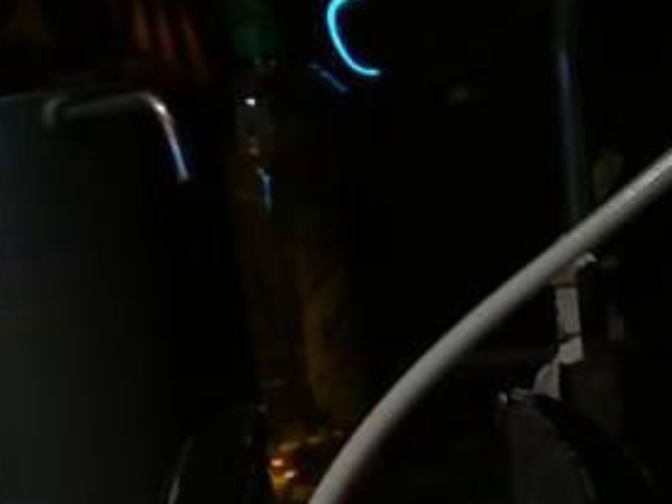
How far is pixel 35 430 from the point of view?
19.88 inches

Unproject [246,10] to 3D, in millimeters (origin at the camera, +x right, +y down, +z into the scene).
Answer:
(-50, -135, 547)

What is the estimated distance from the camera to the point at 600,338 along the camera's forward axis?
1.556 feet

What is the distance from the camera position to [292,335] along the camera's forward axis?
0.53 m

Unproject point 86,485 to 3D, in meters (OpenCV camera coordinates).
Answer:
(-0.133, 0.124, 0.513)

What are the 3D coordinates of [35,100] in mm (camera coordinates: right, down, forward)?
(-147, -74, 475)

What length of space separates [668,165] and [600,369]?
0.392ft

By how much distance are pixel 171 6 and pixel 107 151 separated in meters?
0.15

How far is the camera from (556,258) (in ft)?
1.33

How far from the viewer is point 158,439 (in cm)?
53.5

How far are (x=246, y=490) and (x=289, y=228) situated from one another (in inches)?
17.23

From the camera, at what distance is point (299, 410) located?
0.54m

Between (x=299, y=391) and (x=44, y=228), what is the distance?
162 millimetres

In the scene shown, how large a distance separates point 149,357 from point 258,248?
8.4 centimetres

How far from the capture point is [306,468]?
0.54 metres

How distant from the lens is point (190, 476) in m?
0.09

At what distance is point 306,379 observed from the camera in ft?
1.76
